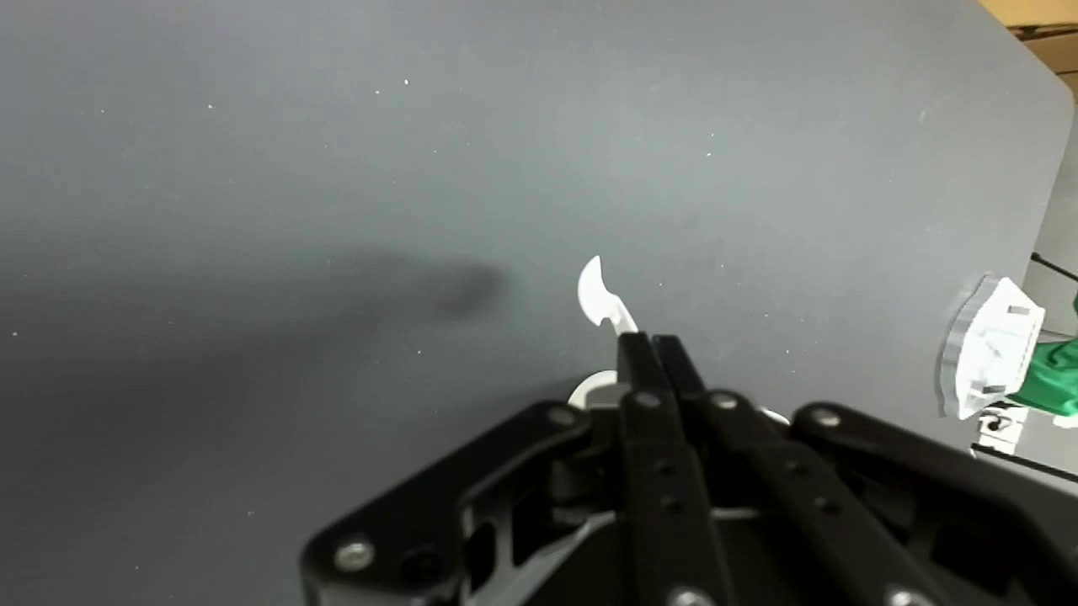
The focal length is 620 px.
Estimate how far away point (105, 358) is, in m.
0.25
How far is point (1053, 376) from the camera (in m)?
1.37
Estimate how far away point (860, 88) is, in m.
0.53
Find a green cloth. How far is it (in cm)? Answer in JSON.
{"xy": [1049, 388], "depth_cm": 137.8}
